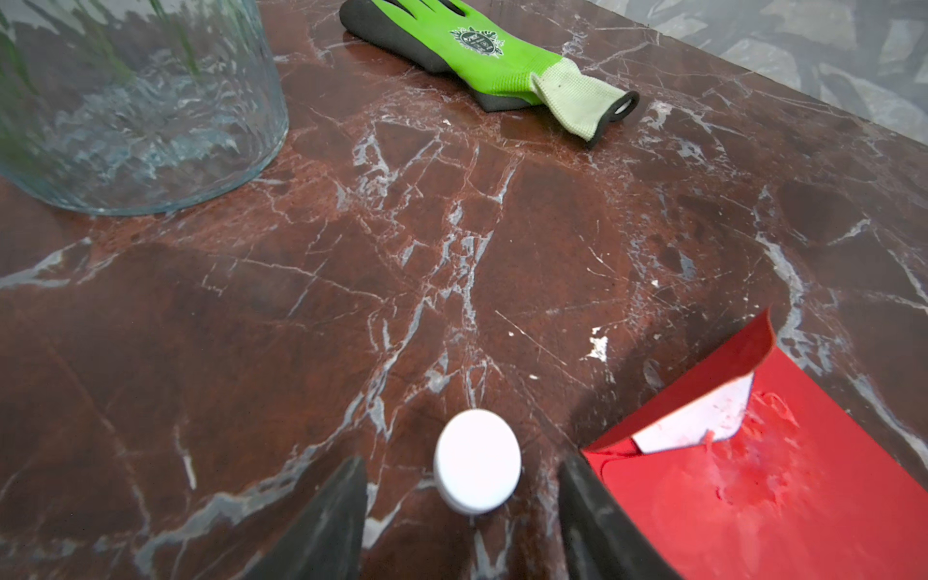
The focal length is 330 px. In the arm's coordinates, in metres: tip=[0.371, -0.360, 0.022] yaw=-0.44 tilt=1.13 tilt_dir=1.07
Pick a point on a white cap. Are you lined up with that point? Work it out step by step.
White cap: at (478, 467)
Going straight down, the gripper lands at: (462, 472)
Error right in the picture ~ 0.004 m
Error up in the picture ~ -0.001 m
Picture right, in the arm's axes = (cos(yaw), sin(yaw)) = (cos(-0.44), sin(-0.44)) = (0.905, -0.426)
Picture up, in the arm's axes = (-sin(yaw), cos(yaw)) = (0.426, 0.905)
Move = error right * picture right + error up * picture up = 0.004 * (0.905, -0.426) + (-0.001) * (0.426, 0.905) = (0.003, -0.003) m
Target = tip + move = (0.371, -0.360) + (0.003, -0.003) = (0.374, -0.363) m
Distance to move = sqrt(0.003**2 + (-0.003)**2) = 0.004 m
Lined up (within 0.02 m)? 0.004 < 0.02, so yes
